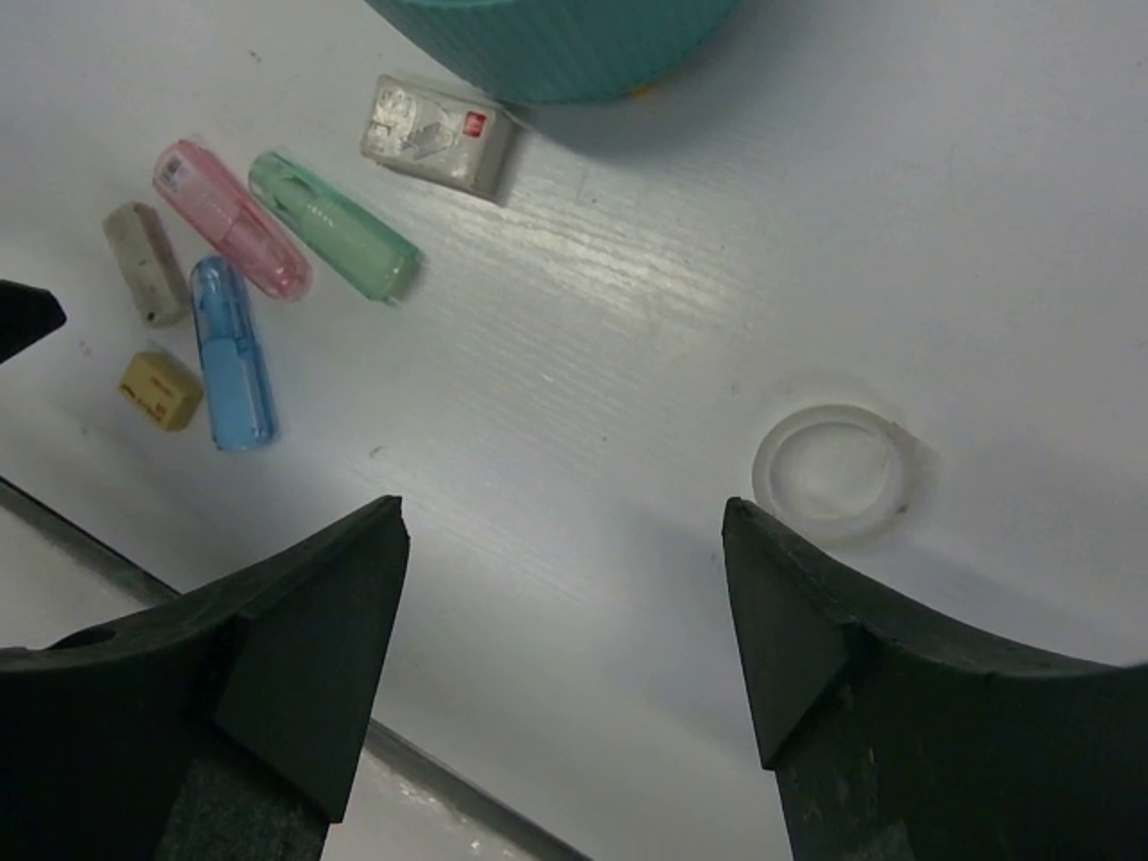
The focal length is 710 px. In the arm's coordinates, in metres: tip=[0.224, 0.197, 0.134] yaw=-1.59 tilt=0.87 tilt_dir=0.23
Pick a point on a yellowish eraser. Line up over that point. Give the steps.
Yellowish eraser: pixel (156, 384)
Going straight down, the gripper lands at: (667, 466)
Offset right in the picture ≈ -0.226 m
Offset up in the picture ≈ 0.031 m
Picture right, in the arm's axes = (cos(yaw), sin(yaw)) = (cos(-1.59), sin(-1.59)) = (-0.019, -1.000)
Picture up, in the arm's axes = (-sin(yaw), cos(yaw)) = (1.000, -0.019)
Move = offset right × picture right + offset up × picture up = -0.226 × (-0.019, -1.000) + 0.031 × (1.000, -0.019) = (0.035, 0.225) m
Target = tip + move = (0.224, 0.197) + (0.035, 0.225) = (0.259, 0.422) m
Length of the move = √(0.035² + 0.225²) = 0.228 m
Lined up already (within 0.02 m)? 0.228 ≥ 0.02, so no
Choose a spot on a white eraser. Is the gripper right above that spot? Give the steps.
White eraser: pixel (433, 135)
Going straight down, the gripper lands at: (667, 466)
Offset right in the picture ≈ -0.085 m
Offset up in the picture ≈ 0.123 m
Picture right, in the arm's axes = (cos(yaw), sin(yaw)) = (cos(-1.59), sin(-1.59)) = (-0.019, -1.000)
Picture up, in the arm's axes = (-sin(yaw), cos(yaw)) = (1.000, -0.019)
Move = offset right × picture right + offset up × picture up = -0.085 × (-0.019, -1.000) + 0.123 × (1.000, -0.019) = (0.125, 0.083) m
Target = tip + move = (0.224, 0.197) + (0.125, 0.083) = (0.349, 0.280) m
Length of the move = √(0.125² + 0.083²) = 0.150 m
Lined up (within 0.02 m)? 0.150 ≥ 0.02, so no
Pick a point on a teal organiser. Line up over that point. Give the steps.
Teal organiser: pixel (531, 52)
Going straight down, the gripper lands at: (667, 466)
Offset right in the picture ≈ -0.025 m
Offset up in the picture ≈ 0.123 m
Picture right, in the arm's axes = (cos(yaw), sin(yaw)) = (cos(-1.59), sin(-1.59)) = (-0.019, -1.000)
Picture up, in the arm's axes = (-sin(yaw), cos(yaw)) = (1.000, -0.019)
Move = offset right × picture right + offset up × picture up = -0.025 × (-0.019, -1.000) + 0.123 × (1.000, -0.019) = (0.123, 0.023) m
Target = tip + move = (0.224, 0.197) + (0.123, 0.023) = (0.347, 0.220) m
Length of the move = √(0.123² + 0.023²) = 0.125 m
Lined up already (within 0.02 m)? 0.125 ≥ 0.02, so no
